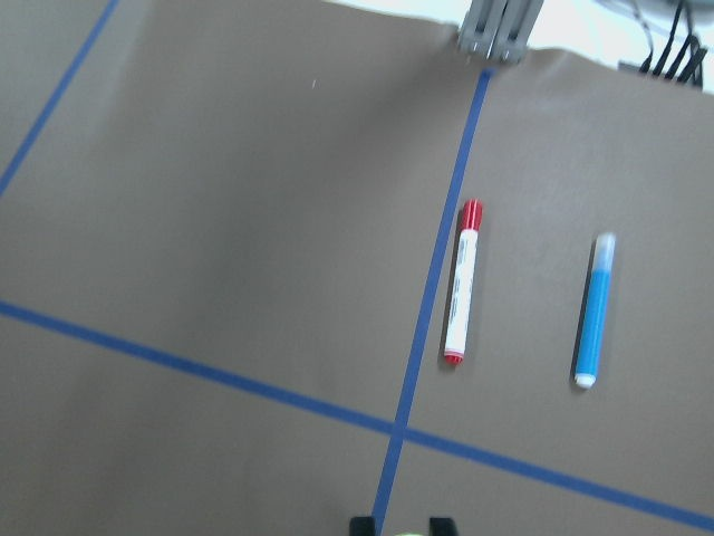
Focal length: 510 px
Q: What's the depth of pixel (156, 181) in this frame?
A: 20.5 inches
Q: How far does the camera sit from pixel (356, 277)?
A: 18.8 inches
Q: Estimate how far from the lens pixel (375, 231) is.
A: 19.7 inches
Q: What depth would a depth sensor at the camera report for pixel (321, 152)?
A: 21.3 inches
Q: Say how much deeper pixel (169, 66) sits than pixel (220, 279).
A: 4.6 inches
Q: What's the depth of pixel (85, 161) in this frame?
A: 20.8 inches
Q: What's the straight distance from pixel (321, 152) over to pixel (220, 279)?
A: 6.8 inches
